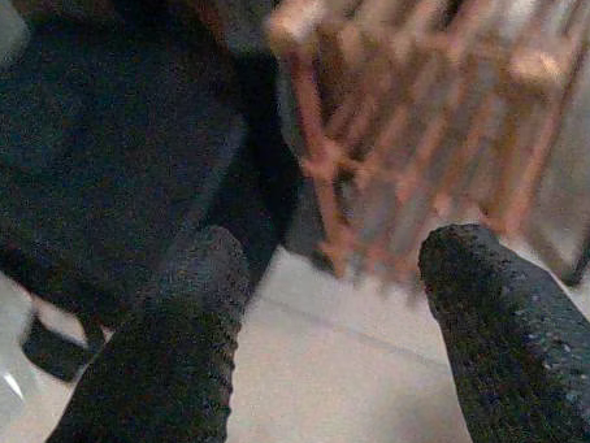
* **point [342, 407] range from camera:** 27 in
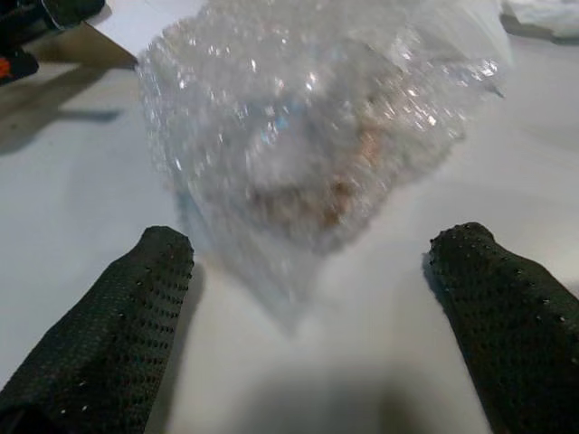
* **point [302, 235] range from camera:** 4 in
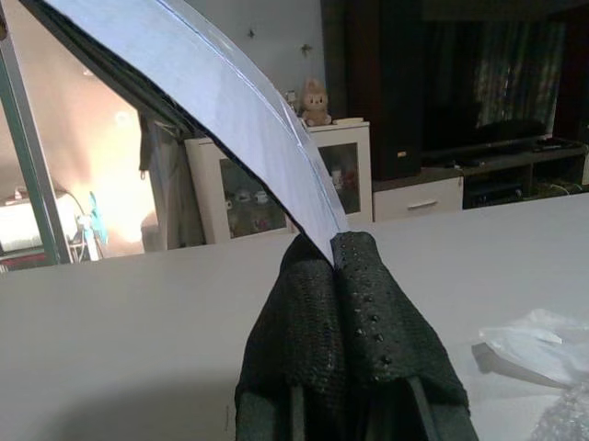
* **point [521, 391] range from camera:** 11 in
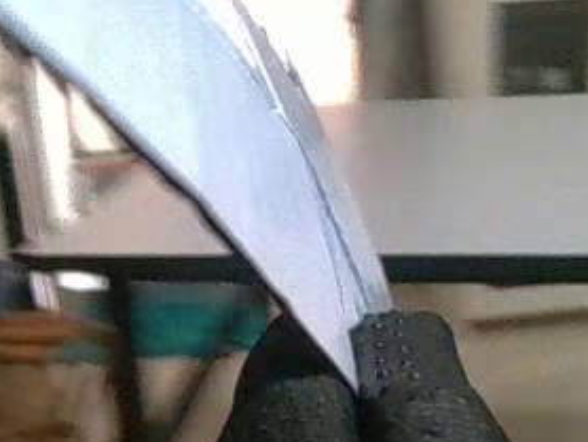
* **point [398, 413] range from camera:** 3 in
